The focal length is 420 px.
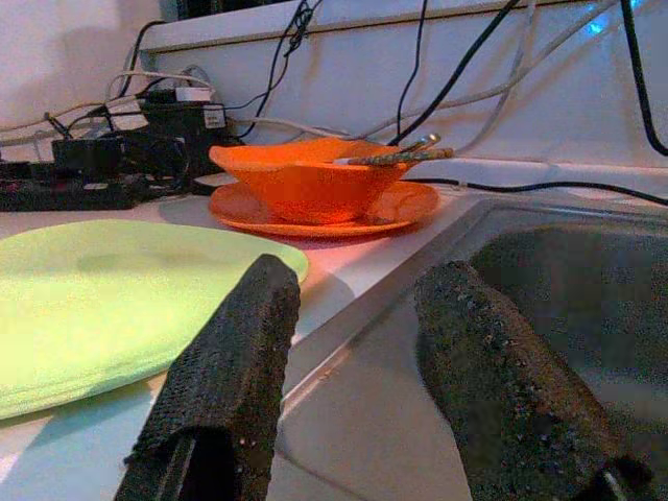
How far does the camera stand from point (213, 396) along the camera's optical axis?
0.06 metres

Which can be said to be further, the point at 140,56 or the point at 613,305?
the point at 140,56

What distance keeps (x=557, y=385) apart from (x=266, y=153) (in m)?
0.41

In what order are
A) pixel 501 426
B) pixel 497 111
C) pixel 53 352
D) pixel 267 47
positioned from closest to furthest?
pixel 501 426, pixel 53 352, pixel 497 111, pixel 267 47

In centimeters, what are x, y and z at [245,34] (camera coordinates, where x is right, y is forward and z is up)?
(-12.7, 61.2, 31.2)

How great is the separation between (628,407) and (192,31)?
0.75 meters

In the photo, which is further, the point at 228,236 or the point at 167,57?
the point at 167,57

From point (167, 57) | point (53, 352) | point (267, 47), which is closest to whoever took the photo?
point (53, 352)

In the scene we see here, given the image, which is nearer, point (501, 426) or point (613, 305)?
point (501, 426)

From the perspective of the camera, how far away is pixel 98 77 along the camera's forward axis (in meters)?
0.71

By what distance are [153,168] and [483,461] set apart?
2.014 ft

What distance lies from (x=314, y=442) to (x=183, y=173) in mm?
447

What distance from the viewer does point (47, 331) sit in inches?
7.94

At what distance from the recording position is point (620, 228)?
362 millimetres

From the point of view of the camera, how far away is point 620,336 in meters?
0.37

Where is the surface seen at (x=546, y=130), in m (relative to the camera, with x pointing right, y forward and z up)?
(0.232, 0.452, 0.127)

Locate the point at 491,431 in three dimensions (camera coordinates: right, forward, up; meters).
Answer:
(0.026, 0.069, -0.030)

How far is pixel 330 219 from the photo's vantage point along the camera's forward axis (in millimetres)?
361

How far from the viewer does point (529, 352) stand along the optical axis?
0.216ft

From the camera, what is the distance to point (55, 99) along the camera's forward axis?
666 millimetres

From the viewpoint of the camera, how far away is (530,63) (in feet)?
1.42

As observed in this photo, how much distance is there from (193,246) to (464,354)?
259 mm
